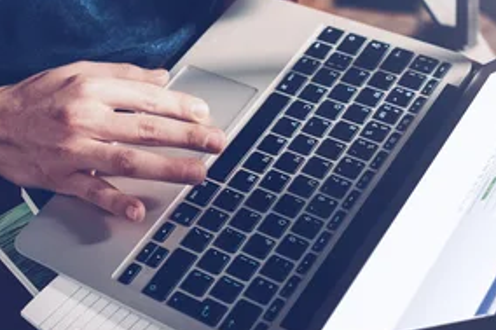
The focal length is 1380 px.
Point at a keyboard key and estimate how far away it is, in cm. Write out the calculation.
Location: (247, 137)
Endpoints: (212, 178), (283, 95)
Span in pixels = √((283 - 212)² + (178 - 95)²) = 109 px
Actual span ≈ 7.9 cm
Depth = focal length × actual span / span in pixels = 1380 × 7.9 / 109 = 100.0 cm
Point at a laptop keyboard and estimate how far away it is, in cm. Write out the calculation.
Location: (287, 184)
Endpoints: (179, 309), (399, 51)
Span in pixels = √((399 - 179)² + (309 - 51)²) = 339 px
Actual span ≈ 23.3 cm
Depth = focal length × actual span / span in pixels = 1380 × 23.3 / 339 = 94.8 cm
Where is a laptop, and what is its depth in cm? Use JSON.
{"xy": [364, 185], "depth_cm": 93.4}
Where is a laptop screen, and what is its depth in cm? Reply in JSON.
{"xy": [489, 187], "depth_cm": 86.0}
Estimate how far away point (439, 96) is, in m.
0.984
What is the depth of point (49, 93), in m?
0.972
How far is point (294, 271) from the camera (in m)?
0.888
